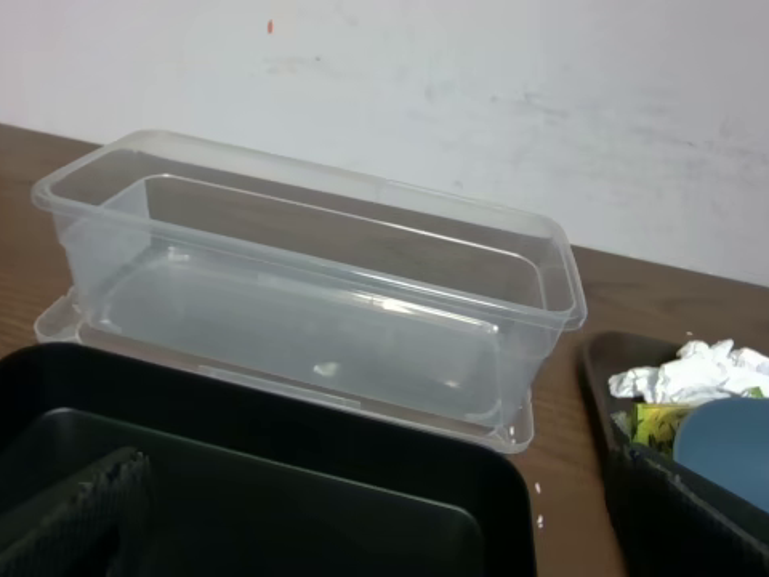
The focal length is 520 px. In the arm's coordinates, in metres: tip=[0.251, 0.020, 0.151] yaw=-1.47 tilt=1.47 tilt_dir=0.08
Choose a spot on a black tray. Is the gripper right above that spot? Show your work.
Black tray: at (306, 489)
Where the gripper would land: below the picture
Offset right in the picture ~ -0.005 m
Offset up in the picture ~ 0.116 m
Picture right, in the arm's axes = (cos(yaw), sin(yaw)) = (cos(-1.47), sin(-1.47)) = (0.101, -0.995)
Picture up, in the arm's axes = (-sin(yaw), cos(yaw)) = (0.995, 0.101)
Move = offset right * picture right + offset up * picture up = -0.005 * (0.101, -0.995) + 0.116 * (0.995, 0.101) = (0.115, 0.017) m
New position = tip + move = (0.251, 0.020) + (0.115, 0.017) = (0.366, 0.037) m
Length of the move = sqrt(0.115**2 + 0.017**2) = 0.116 m
Lined up (within 0.02 m)? 0.116 >= 0.02, so no
